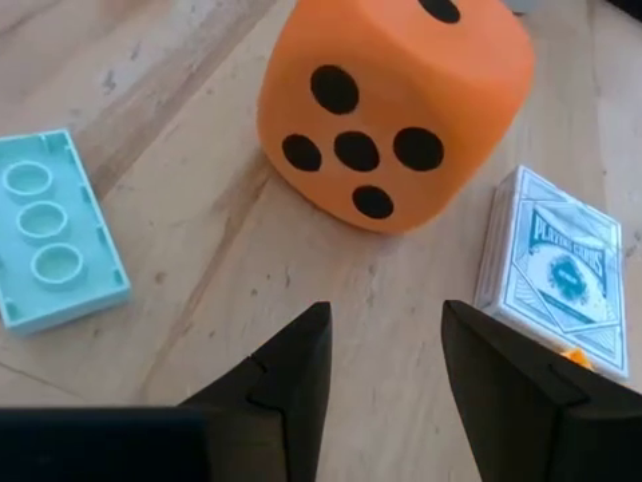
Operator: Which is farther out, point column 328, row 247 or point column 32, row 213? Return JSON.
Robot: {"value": "point column 328, row 247"}
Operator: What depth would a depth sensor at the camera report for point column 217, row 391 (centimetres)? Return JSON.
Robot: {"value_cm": 6.3}
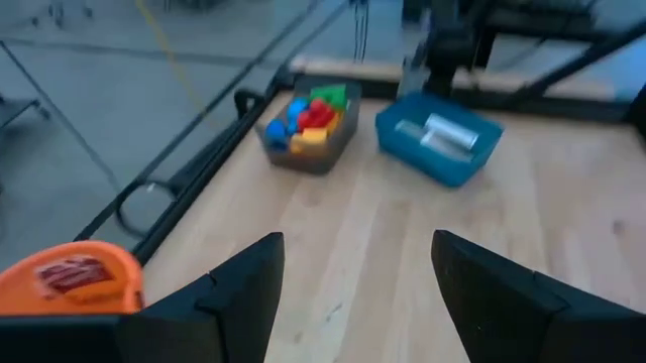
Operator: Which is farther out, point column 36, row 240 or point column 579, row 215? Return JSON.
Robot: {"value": "point column 36, row 240"}
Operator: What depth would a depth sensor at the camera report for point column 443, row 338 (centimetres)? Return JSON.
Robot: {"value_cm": 37.1}
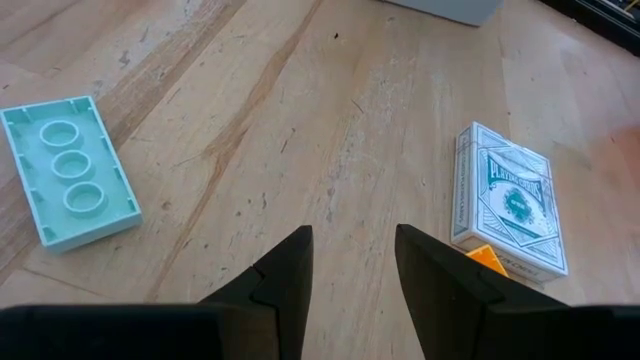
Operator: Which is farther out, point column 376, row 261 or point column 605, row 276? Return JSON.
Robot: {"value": "point column 605, row 276"}
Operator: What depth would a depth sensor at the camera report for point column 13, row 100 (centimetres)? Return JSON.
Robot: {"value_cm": 14.5}
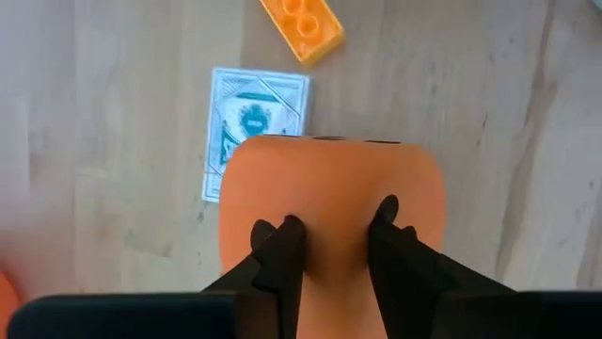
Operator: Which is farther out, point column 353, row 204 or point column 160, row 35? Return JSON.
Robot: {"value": "point column 160, row 35"}
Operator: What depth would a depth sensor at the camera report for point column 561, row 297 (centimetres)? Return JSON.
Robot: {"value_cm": 3.4}
